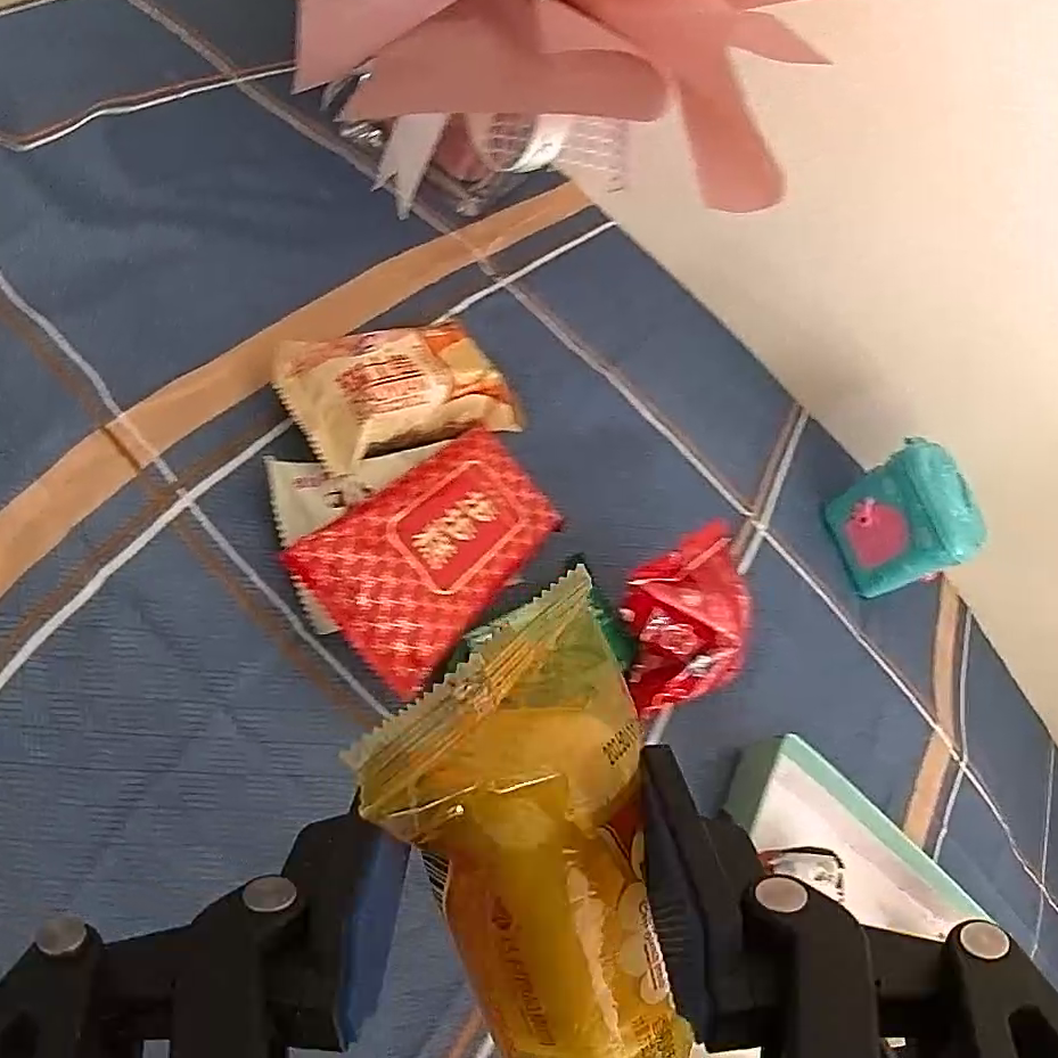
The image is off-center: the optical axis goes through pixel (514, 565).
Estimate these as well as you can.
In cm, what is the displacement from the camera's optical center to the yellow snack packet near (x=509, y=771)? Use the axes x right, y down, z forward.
(-0.1, 2.7, 10.0)
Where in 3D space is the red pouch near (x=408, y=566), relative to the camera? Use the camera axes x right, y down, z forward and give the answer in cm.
(-3.7, -0.7, 23.6)
